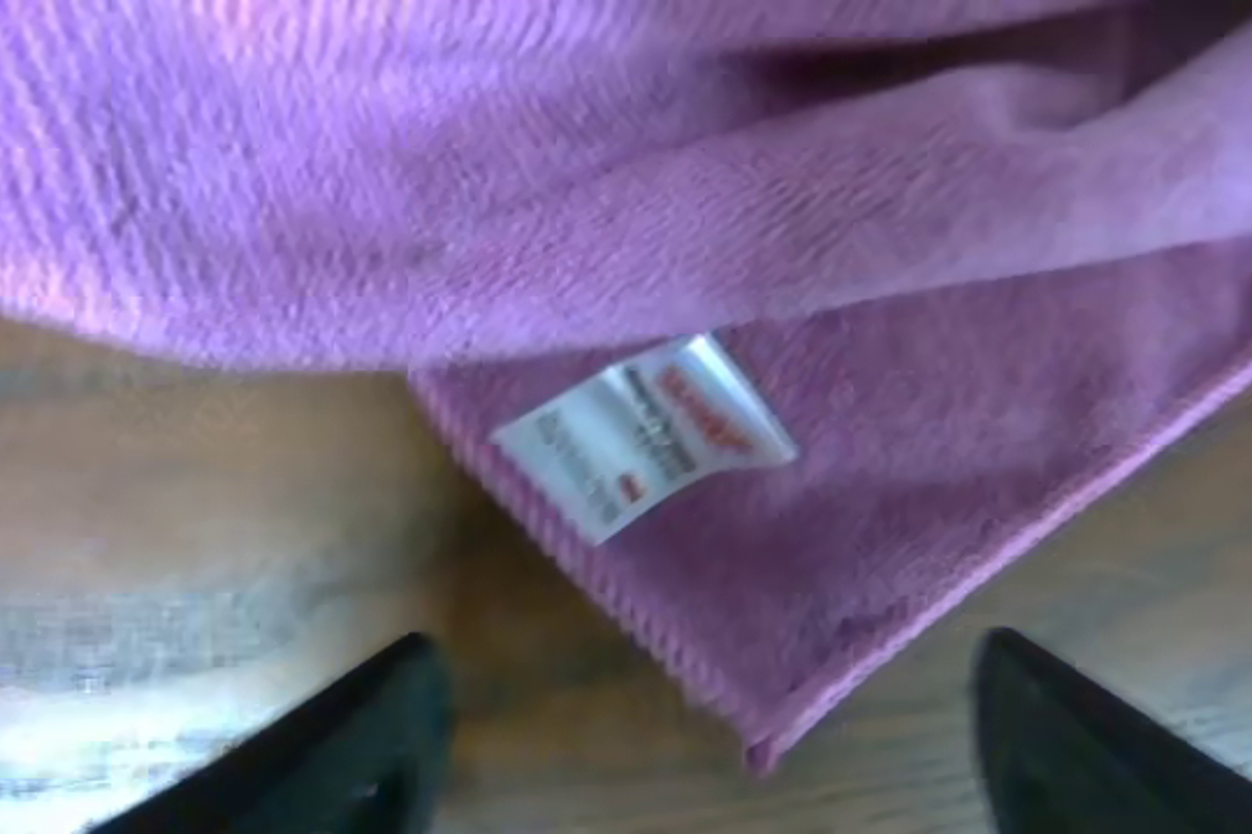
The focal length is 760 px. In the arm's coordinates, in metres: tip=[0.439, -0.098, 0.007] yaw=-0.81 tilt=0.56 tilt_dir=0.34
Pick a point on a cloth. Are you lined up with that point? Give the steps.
Cloth: pixel (284, 223)
Where the gripper would land: (673, 663)
Gap right in the picture ≈ -0.047 m
Gap up in the picture ≈ 0.053 m
Picture right, in the arm's axes = (cos(yaw), sin(yaw)) = (cos(-0.81), sin(-0.81)) = (0.689, -0.724)
Picture up, in the arm's axes = (-sin(yaw), cos(yaw)) = (0.724, 0.689)
Move = gap right × picture right + gap up × picture up = -0.047 × (0.689, -0.724) + 0.053 × (0.724, 0.689) = (0.006, 0.071) m
Target = tip + move = (0.439, -0.098) + (0.006, 0.071) = (0.445, -0.027) m
Length of the move = √(0.006² + 0.071²) = 0.071 m
Lined up (within 0.02 m)? 0.071 ≥ 0.02, so no
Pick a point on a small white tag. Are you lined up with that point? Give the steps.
Small white tag: pixel (666, 420)
Where the gripper would land: (673, 663)
Gap right in the picture ≈ -0.002 m
Gap up in the picture ≈ 0.035 m
Picture right, in the arm's axes = (cos(yaw), sin(yaw)) = (cos(-0.81), sin(-0.81)) = (0.689, -0.724)
Picture up, in the arm's axes = (-sin(yaw), cos(yaw)) = (0.724, 0.689)
Move = gap right × picture right + gap up × picture up = -0.002 × (0.689, -0.724) + 0.035 × (0.724, 0.689) = (0.024, 0.026) m
Target = tip + move = (0.439, -0.098) + (0.024, 0.026) = (0.463, -0.072) m
Length of the move = √(0.024² + 0.026²) = 0.035 m
Lined up (within 0.02 m)? 0.035 ≥ 0.02, so no
